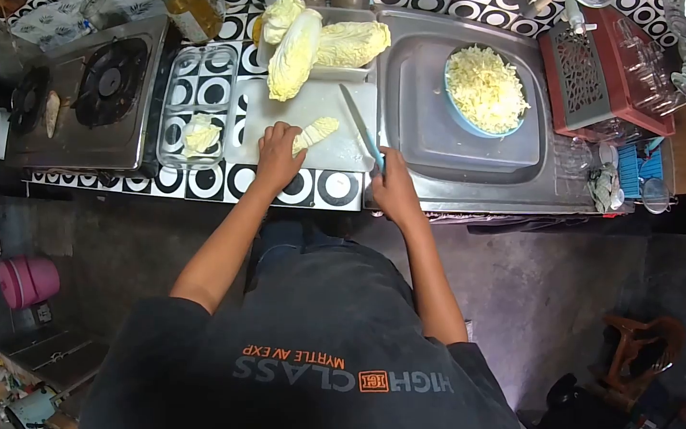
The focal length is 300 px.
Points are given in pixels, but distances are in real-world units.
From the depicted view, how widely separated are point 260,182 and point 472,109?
42.3cm

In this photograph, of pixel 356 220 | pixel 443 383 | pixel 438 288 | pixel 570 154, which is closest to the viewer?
pixel 443 383

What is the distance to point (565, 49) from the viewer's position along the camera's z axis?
20.31 inches

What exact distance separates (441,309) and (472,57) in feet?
1.539

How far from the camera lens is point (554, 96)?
0.603 meters

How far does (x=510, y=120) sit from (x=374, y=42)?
0.314m

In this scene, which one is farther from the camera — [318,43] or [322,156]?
[322,156]

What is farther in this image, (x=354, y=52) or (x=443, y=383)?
(x=354, y=52)

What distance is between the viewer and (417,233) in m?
0.469

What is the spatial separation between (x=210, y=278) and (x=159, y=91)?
0.479m

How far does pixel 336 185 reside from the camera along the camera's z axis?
0.626 m

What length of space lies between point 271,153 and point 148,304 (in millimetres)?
344

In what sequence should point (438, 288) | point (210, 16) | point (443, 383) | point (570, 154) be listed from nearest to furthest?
point (443, 383) < point (438, 288) < point (210, 16) < point (570, 154)

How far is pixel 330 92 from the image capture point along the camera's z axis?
23.69 inches

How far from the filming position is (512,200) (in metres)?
0.640

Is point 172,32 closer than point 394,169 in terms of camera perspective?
No

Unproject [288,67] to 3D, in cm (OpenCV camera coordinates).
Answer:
(-9.4, -25.6, 46.4)

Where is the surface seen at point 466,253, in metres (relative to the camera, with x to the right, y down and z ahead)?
(0.670, 0.223, 1.495)

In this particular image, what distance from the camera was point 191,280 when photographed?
362 mm

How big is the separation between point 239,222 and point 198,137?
263mm

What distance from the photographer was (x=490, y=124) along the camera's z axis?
50.7 cm

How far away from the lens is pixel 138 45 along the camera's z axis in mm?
465

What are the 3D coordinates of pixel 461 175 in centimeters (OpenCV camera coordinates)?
(31.5, -9.7, 73.2)
